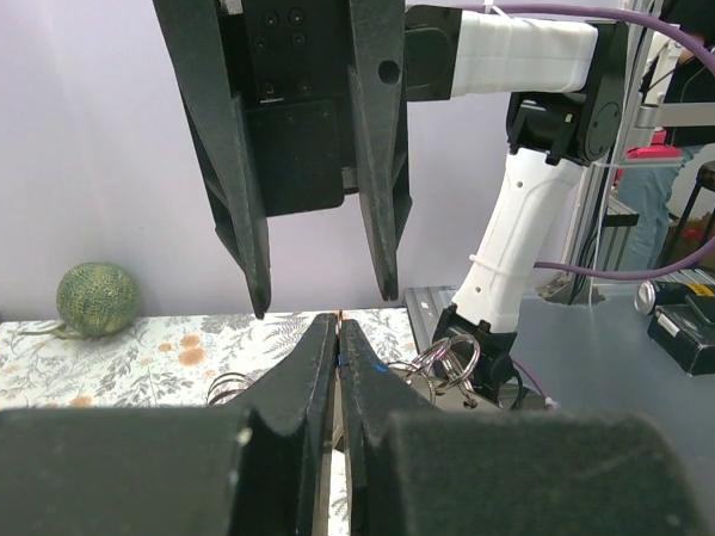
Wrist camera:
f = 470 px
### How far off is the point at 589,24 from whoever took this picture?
I'd estimate 0.405m.

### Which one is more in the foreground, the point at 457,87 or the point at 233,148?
The point at 233,148 is nearer.

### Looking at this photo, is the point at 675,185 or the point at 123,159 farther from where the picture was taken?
Probably the point at 675,185.

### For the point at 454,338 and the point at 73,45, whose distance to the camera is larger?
the point at 73,45

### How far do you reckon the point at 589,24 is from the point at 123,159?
About 0.638m apart.

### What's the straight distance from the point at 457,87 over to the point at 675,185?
They're about 2.129m apart.

